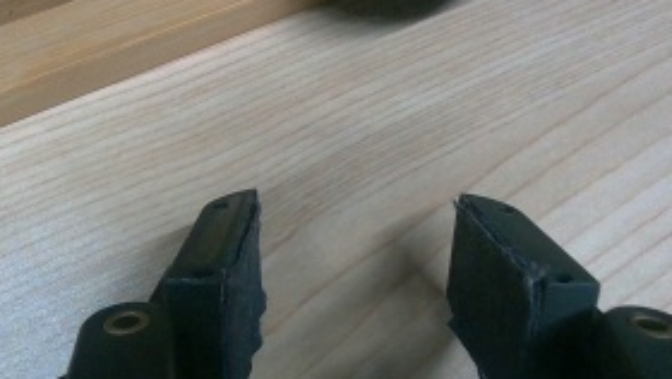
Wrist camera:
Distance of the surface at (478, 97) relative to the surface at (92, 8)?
approximately 3.9 inches
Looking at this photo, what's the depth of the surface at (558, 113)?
approximately 5.4 inches
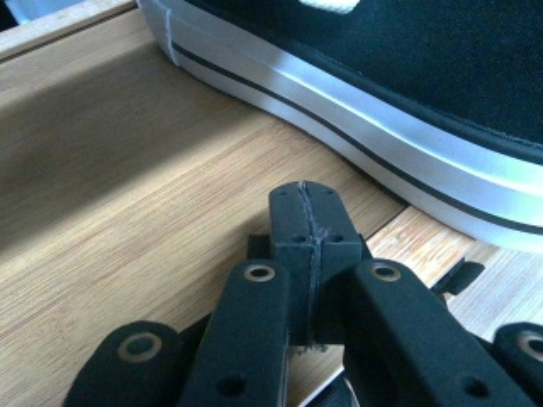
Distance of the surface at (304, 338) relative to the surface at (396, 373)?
approximately 1.1 inches
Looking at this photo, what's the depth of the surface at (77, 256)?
approximately 4.5 inches
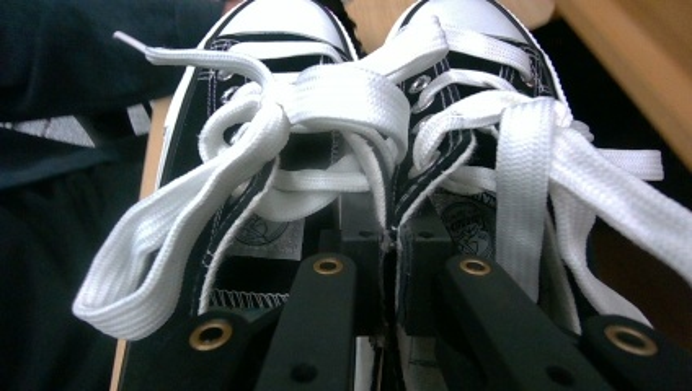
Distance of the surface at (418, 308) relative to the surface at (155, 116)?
approximately 16.3 inches
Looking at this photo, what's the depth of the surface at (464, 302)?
approximately 2.4 inches
